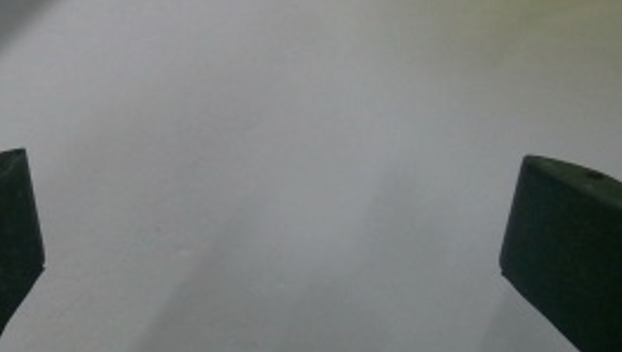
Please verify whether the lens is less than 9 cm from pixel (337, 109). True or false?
false
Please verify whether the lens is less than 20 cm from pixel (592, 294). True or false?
true
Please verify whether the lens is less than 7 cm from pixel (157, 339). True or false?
false
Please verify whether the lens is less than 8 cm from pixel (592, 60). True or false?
false
